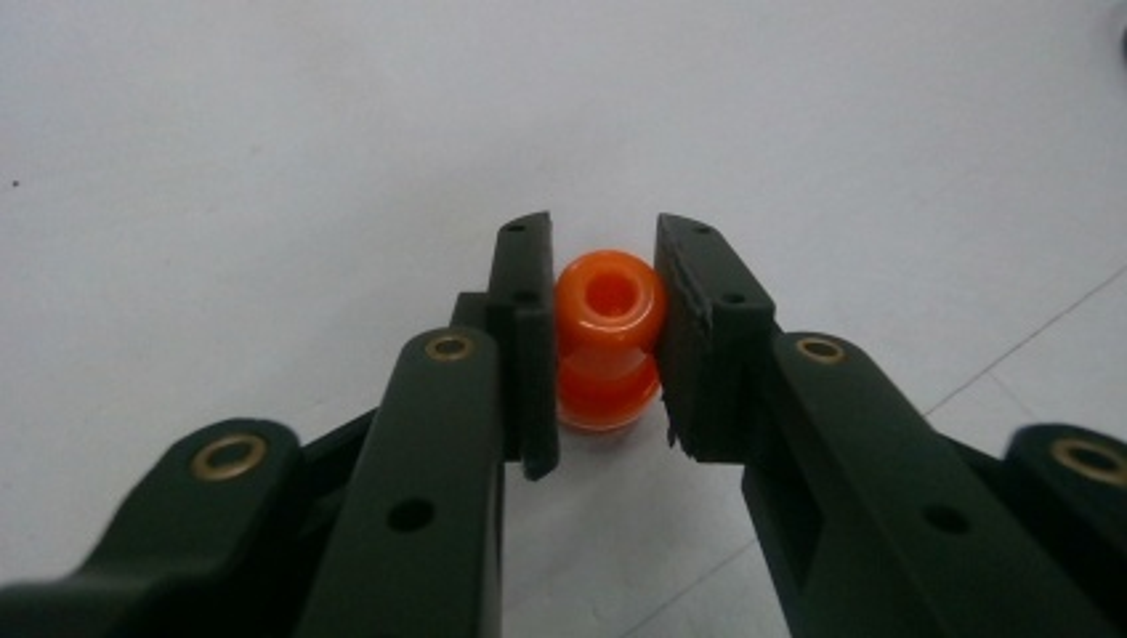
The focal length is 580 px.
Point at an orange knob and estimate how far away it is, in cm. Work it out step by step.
Position in the image: (607, 285)
Endpoints: (611, 251), (611, 429)
Size in pixels = 429 - 251 = 178 px
Physical size: about 3.2 cm
Distance from the camera = focal length * physical size / size in pixels = 580 * 3.2 / 178 = 10.4 cm
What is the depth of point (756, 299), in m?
0.084
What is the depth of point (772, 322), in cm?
8.3
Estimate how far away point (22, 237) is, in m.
0.129
